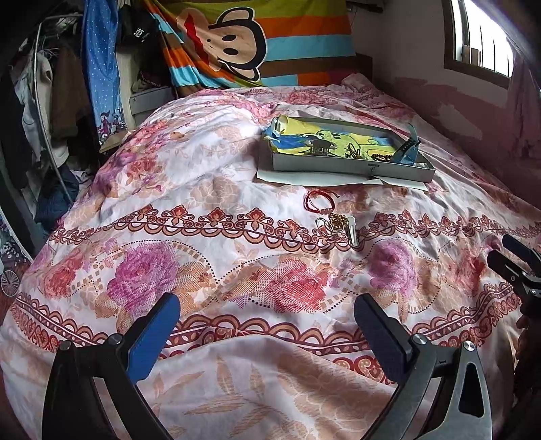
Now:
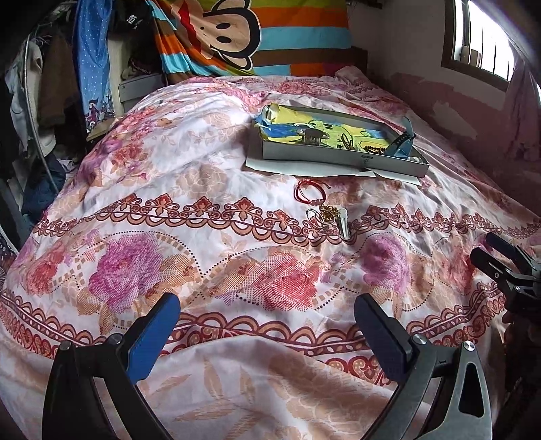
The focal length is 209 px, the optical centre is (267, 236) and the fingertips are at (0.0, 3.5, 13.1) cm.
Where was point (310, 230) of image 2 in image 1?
[320, 238]
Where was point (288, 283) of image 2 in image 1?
[297, 287]
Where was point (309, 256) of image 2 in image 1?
[318, 262]
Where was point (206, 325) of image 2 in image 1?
[220, 326]
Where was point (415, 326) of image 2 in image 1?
[421, 328]
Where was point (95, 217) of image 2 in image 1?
[112, 227]
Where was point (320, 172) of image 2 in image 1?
[328, 182]
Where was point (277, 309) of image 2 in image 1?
[287, 311]
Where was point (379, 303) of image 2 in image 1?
[383, 305]
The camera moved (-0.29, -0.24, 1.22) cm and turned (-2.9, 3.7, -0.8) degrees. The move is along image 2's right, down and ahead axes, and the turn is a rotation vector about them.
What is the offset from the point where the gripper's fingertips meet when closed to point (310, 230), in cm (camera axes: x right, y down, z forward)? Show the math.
Same point in image 1: (320, 238)
Lens distortion: small
Corrected for the turn = (320, 238) rotated by (2.9, -3.7, 0.8) degrees = (306, 228)
Disparity in x = 306 - 310 = -4 px, too small to triangulate
Depth by eye: about 26.1 cm
Right of the camera = (x - centre x) * depth / focal length = (310 - 267) * 26.1 / 209 = 5.4 cm
Down from the camera = (y - centre y) * depth / focal length = (230 - 236) * 26.1 / 209 = -0.7 cm
Offset = (right, down, depth) - fingertips = (5.4, -0.7, 26.1) - (0.0, 3.5, 13.1) = (5.4, -4.2, 13.0) cm
Between the fingers? no
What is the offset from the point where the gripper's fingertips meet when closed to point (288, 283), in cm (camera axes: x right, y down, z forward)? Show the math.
Same point in image 1: (297, 287)
Lens distortion: small
Corrected for the turn = (297, 287) rotated by (2.9, -3.7, 0.8) degrees = (282, 276)
Disparity in y = 276 - 283 = -7 px, too small to triangulate
Depth by eye: about 16.9 cm
Right of the camera = (x - centre x) * depth / focal length = (288 - 267) * 16.9 / 209 = 1.7 cm
Down from the camera = (y - centre y) * depth / focal length = (283 - 236) * 16.9 / 209 = 3.8 cm
Offset = (right, down, depth) - fingertips = (1.7, 3.8, 16.9) - (0.0, 3.5, 13.1) = (1.7, 0.3, 3.8) cm
Between the fingers? no
